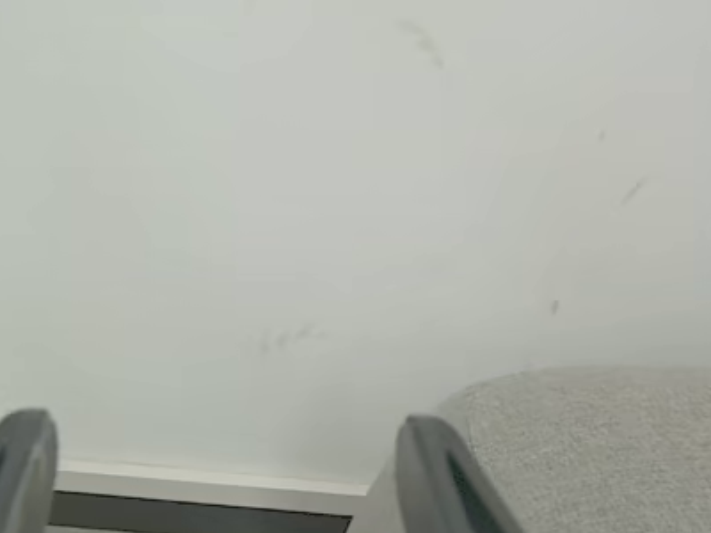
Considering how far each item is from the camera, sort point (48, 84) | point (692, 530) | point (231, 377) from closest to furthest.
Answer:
point (692, 530) → point (48, 84) → point (231, 377)

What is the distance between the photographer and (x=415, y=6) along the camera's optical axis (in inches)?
22.74

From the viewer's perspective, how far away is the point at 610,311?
26.72 inches

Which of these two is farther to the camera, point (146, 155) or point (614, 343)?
point (614, 343)

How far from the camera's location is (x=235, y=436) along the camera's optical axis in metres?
0.70

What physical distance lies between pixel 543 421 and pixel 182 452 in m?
0.41

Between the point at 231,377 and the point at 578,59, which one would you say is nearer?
the point at 578,59

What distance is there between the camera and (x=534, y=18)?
23.09 inches

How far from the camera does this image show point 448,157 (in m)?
0.62

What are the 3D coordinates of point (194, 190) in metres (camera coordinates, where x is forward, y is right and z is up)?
(0.615, -0.114, 0.053)

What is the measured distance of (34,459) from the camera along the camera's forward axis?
93 mm

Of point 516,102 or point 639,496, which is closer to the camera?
point 639,496

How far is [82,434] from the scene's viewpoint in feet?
2.27

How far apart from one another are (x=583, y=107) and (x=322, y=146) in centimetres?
17.2

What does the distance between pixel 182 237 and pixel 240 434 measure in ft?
0.58

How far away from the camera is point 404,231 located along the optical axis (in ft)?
2.10

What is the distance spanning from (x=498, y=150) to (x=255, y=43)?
17.8 centimetres

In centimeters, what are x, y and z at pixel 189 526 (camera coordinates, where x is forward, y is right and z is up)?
(72.9, -14.5, -22.6)

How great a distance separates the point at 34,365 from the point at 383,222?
0.959ft

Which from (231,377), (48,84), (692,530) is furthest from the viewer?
(231,377)

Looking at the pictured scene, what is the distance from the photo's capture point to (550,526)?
0.32m

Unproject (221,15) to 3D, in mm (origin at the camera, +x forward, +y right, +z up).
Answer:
(570, -87, 158)

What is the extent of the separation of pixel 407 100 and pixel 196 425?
0.992 ft
